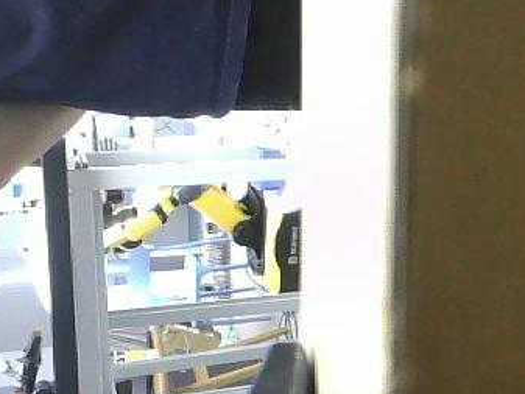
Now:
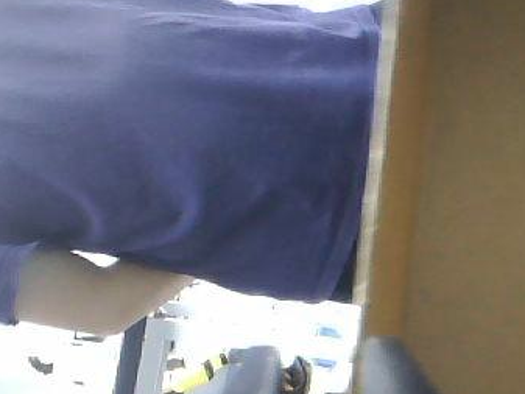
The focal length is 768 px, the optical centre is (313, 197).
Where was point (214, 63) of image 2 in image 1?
out of view
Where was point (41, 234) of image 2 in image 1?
out of view
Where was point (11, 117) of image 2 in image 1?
out of view
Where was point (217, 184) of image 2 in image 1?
out of view
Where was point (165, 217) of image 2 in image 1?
[14, 34]
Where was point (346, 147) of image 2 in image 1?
out of view
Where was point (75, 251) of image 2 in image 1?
out of view
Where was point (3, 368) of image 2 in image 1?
out of view
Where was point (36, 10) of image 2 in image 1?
out of view
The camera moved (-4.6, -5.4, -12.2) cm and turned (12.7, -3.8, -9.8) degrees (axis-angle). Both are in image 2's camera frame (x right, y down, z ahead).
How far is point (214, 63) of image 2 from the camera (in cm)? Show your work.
Match in image 1: out of view, so can't triangulate
Estimated depth ≈ 88.5 cm
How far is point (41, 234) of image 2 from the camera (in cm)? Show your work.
Match in image 1: out of view, so can't triangulate
Estimated depth ≈ 89.8 cm
